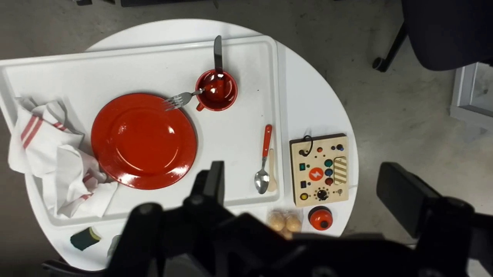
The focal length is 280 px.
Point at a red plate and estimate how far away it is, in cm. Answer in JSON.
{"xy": [142, 142], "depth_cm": 71.6}
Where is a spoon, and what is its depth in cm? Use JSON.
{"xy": [262, 181], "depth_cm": 75.8}
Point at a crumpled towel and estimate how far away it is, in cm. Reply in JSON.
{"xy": [72, 188], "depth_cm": 66.4}
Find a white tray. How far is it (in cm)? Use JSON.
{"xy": [238, 127], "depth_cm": 72.2}
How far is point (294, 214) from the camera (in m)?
0.803
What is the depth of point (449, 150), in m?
1.607
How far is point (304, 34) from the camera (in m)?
1.354
